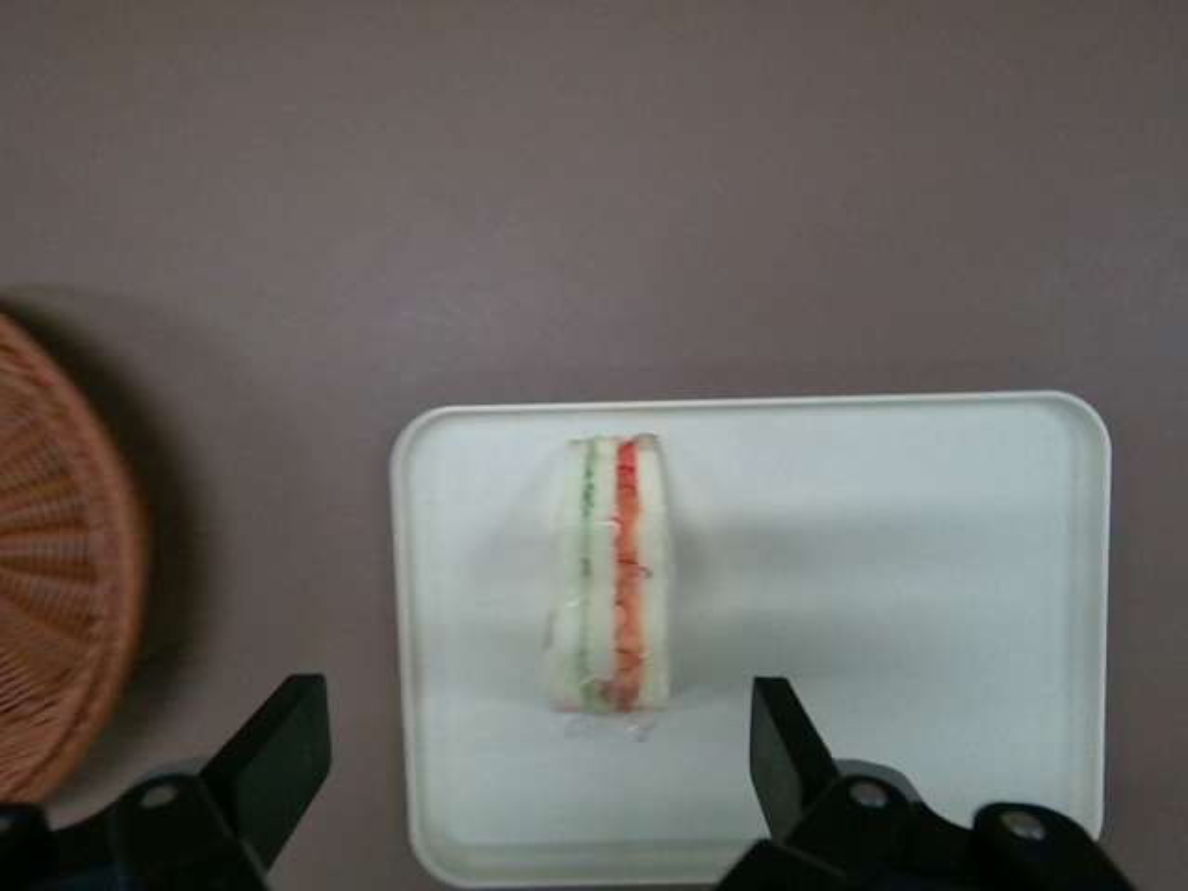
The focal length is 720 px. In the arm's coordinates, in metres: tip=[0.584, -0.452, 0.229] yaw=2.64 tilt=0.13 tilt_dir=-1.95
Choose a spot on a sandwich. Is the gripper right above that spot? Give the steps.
Sandwich: pixel (611, 578)
Spot straight below the gripper: (576, 553)
Gap right in the picture ≈ 0.016 m
Gap up in the picture ≈ -0.009 m
Picture right, in the arm's axes = (cos(yaw), sin(yaw)) = (cos(2.64), sin(2.64)) = (-0.877, 0.481)
Picture up, in the arm's axes = (-sin(yaw), cos(yaw)) = (-0.481, -0.877)
Move = gap right · picture right + gap up · picture up = 0.016 · (-0.877, 0.481) + (-0.009) · (-0.481, -0.877) = (-0.010, 0.016) m
Target = tip + move = (0.584, -0.452) + (-0.010, 0.016) = (0.574, -0.436) m
Distance to move = √((-0.010)² + 0.016²) = 0.019 m
Lined up (within 0.02 m)? 0.019 < 0.02, so yes
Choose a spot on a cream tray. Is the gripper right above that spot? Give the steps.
Cream tray: pixel (891, 594)
Spot straight below the gripper: (576, 553)
Gap right in the picture ≈ 0.170 m
Gap up in the picture ≈ -0.036 m
Picture right, in the arm's axes = (cos(yaw), sin(yaw)) = (cos(2.64), sin(2.64)) = (-0.877, 0.481)
Picture up, in the arm's axes = (-sin(yaw), cos(yaw)) = (-0.481, -0.877)
Move = gap right · picture right + gap up · picture up = 0.170 · (-0.877, 0.481) + (-0.036) · (-0.481, -0.877) = (-0.132, 0.113) m
Target = tip + move = (0.584, -0.452) + (-0.132, 0.113) = (0.452, -0.339) m
Distance to move = √((-0.132)² + 0.113²) = 0.174 m
Lined up (within 0.02 m)? 0.174 ≥ 0.02, so no
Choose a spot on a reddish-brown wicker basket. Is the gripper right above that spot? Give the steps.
Reddish-brown wicker basket: pixel (56, 615)
Spot straight below the gripper: (576, 553)
Gap right in the picture ≈ -0.280 m
Gap up in the picture ≈ -0.038 m
Picture right, in the arm's axes = (cos(yaw), sin(yaw)) = (cos(2.64), sin(2.64)) = (-0.877, 0.481)
Picture up, in the arm's axes = (-sin(yaw), cos(yaw)) = (-0.481, -0.877)
Move = gap right · picture right + gap up · picture up = -0.280 · (-0.877, 0.481) + (-0.038) · (-0.481, -0.877) = (0.264, -0.101) m
Target = tip + move = (0.584, -0.452) + (0.264, -0.101) = (0.848, -0.553) m
Distance to move = √(0.264² + (-0.101)²) = 0.283 m
Lined up (within 0.02 m)? 0.283 ≥ 0.02, so no
